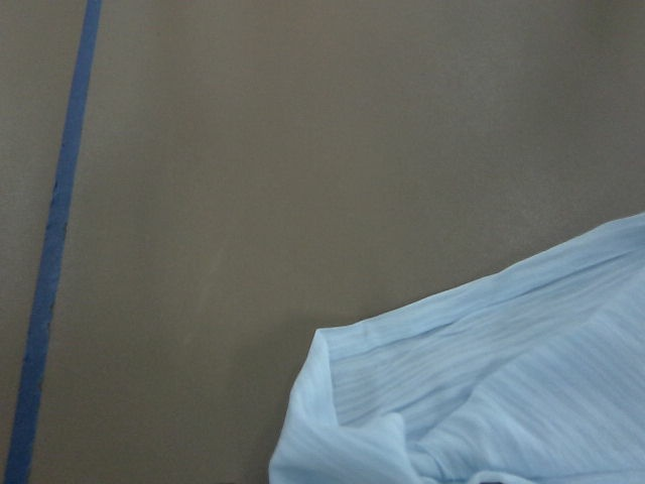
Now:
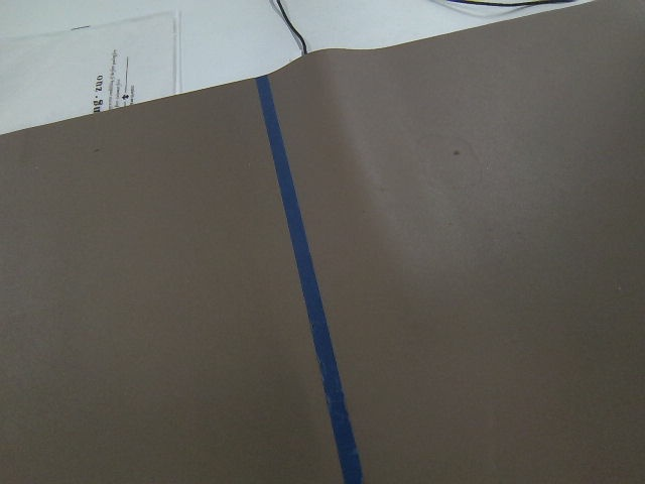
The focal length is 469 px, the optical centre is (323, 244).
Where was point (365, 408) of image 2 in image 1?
[90, 236]
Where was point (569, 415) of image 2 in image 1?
[308, 273]
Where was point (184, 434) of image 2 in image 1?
out of view
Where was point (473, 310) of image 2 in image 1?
[246, 153]
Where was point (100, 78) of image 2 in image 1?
out of view
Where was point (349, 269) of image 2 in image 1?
[128, 96]
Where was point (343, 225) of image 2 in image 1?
[139, 50]
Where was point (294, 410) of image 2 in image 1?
[16, 228]
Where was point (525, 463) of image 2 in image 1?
[240, 314]
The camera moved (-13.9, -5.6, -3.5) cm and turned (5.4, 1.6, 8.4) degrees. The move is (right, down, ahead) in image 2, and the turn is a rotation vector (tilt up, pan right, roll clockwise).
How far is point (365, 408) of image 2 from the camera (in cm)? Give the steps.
In image 1: (90, 236)
Lens distortion: small
With the camera's turn undone = (90, 236) rotated by (-5.4, -1.6, -8.4) degrees = (77, 316)
Disparity in x = 77 − 365 = -288 px
Pixels from centre = 77 − 323 = -246 px
Depth = (focal length × move right − pixels from centre × move ahead) / disparity = (469 × (-13.9) − (-246) × (-3.5)) / (-288) = (-6519.1 − 861) / (-288) = -7380.1 / (-288) = 25.6 cm
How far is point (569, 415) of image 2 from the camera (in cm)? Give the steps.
In image 1: (308, 273)
Lens distortion: small
With the camera's turn undone = (308, 273) rotated by (-5.4, -1.6, -8.4) degrees = (302, 321)
Disparity in x = 302 − 569 = -267 px
Pixels from centre = 302 − 323 = -21 px
Depth = (focal length × move right − pixels from centre × move ahead) / disparity = (469 × (-13.9) − (-21) × (-3.5)) / (-267) = (-6519.1 − 73.5) / (-267) = -6592.6 / (-267) = 24.7 cm
